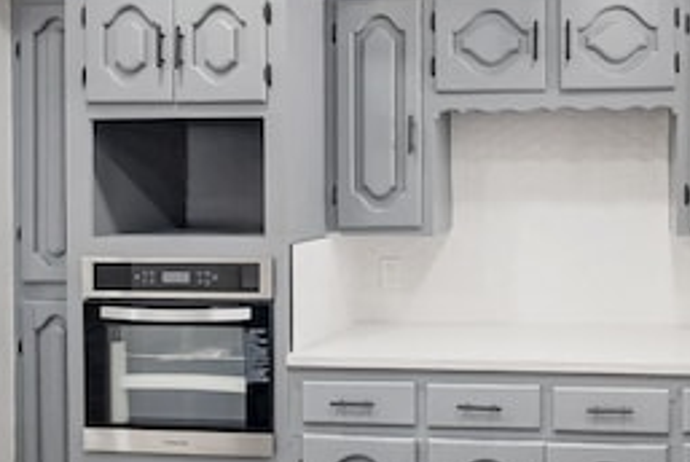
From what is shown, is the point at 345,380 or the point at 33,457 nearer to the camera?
the point at 345,380

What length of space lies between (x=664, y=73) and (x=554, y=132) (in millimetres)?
502

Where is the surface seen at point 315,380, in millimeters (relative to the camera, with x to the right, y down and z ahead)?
(-73, 451, 2666)

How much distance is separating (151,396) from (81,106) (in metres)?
0.94

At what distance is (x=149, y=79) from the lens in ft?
9.10

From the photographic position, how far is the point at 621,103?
8.77 feet

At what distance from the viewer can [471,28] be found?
281 centimetres

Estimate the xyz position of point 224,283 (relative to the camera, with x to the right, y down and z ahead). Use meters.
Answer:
(-0.35, 0.16, 2.72)

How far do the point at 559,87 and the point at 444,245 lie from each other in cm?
77

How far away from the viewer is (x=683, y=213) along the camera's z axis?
2644mm

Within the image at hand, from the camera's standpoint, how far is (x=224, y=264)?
2715 millimetres

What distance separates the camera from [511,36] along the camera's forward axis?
2766 millimetres

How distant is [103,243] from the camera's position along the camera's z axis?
2856 mm

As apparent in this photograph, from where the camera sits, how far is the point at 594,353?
251cm

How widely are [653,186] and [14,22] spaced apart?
7.59 ft

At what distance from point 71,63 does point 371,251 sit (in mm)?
1189

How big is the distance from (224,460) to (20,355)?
0.90 metres

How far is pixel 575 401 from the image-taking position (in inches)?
95.1

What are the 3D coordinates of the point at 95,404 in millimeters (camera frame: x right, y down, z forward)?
(-750, 536, 2882)

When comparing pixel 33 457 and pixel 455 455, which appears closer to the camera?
pixel 455 455
